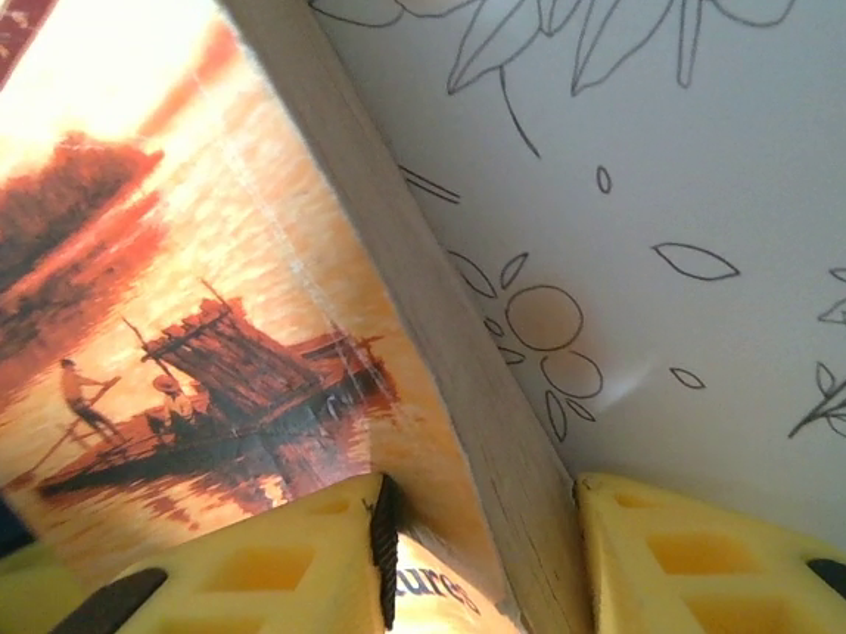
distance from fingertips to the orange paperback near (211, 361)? 1.9 inches.
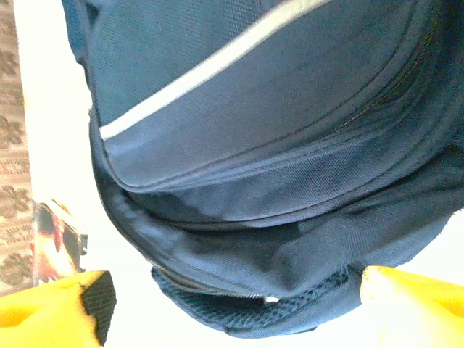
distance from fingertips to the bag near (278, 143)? 2.6 inches.
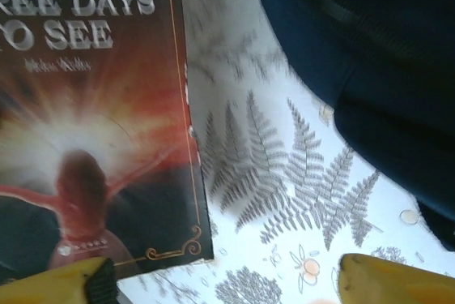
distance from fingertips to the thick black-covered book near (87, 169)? 4.4 inches.
